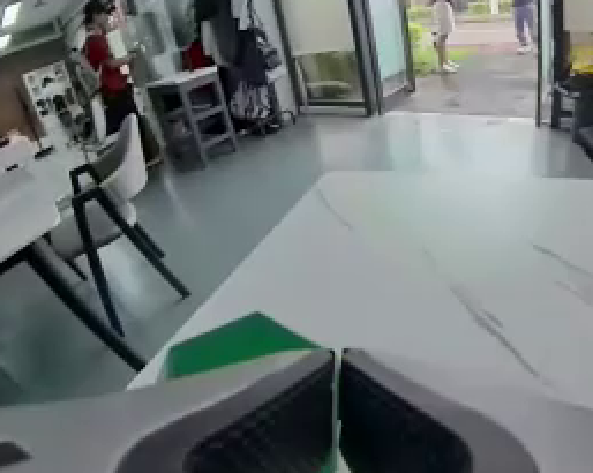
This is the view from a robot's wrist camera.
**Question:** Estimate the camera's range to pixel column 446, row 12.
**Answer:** 2.51 metres

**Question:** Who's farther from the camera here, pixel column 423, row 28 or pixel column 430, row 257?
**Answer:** Pixel column 423, row 28

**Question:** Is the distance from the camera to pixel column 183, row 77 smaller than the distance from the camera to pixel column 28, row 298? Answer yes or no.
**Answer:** No

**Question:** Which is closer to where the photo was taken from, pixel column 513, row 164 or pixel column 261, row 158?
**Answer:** Pixel column 513, row 164

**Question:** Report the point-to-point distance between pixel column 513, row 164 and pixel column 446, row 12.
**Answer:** 1.71 metres

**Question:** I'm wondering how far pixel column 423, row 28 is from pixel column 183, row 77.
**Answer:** 2.28 metres

